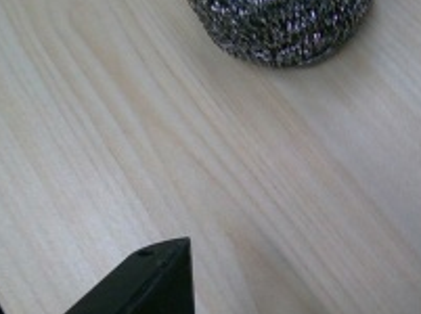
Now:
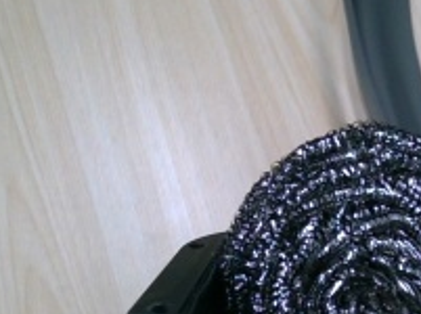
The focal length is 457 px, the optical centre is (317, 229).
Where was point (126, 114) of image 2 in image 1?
out of view
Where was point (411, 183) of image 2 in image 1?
out of view
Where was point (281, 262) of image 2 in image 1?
moved
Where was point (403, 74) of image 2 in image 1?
out of view
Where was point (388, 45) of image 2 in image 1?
out of view
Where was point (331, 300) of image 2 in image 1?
out of view
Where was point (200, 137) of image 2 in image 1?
out of view
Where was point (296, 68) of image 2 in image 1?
out of view
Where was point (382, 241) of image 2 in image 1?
out of view
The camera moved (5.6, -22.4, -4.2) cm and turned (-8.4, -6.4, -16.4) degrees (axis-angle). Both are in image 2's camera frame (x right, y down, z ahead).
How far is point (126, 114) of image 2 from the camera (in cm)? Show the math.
Same point in image 1: out of view, so can't triangulate
Estimated depth ≈ 20.9 cm
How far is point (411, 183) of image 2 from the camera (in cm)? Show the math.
Same point in image 1: out of view, so can't triangulate
Estimated depth ≈ 6.5 cm
